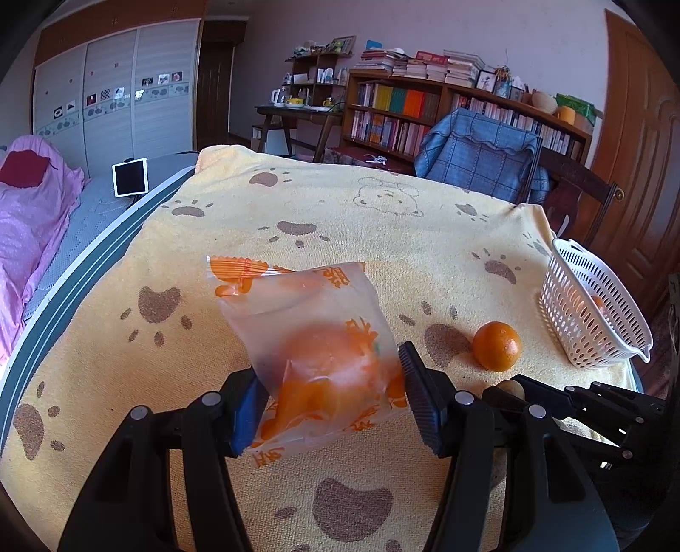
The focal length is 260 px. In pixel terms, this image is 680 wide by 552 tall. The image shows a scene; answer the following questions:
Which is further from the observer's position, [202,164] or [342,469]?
[202,164]

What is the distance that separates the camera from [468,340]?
0.195 metres

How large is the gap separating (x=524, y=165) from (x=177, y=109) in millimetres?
3524

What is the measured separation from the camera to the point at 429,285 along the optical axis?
23.5cm

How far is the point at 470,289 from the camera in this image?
239 millimetres

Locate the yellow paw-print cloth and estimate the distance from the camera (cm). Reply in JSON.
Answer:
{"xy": [297, 221], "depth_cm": 28.9}

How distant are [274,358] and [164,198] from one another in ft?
1.252

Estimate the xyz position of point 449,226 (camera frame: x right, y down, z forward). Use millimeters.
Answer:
(154, -75, 333)

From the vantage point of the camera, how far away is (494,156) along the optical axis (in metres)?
0.903

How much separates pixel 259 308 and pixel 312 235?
0.577ft

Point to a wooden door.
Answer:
(637, 148)

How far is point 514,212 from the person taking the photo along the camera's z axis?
40.9 cm

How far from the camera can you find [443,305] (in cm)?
22.1

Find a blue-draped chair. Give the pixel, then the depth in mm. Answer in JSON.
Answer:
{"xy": [480, 161], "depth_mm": 968}

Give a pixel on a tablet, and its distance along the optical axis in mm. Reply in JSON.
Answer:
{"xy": [129, 176], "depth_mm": 856}

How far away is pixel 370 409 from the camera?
0.291 ft

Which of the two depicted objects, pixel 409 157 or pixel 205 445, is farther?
pixel 409 157

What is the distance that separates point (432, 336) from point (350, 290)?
0.123m

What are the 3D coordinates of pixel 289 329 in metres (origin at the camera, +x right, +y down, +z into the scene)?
(-0.017, 0.018, 0.092)

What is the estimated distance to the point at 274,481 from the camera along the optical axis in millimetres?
106

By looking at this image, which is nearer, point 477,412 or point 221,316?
point 477,412
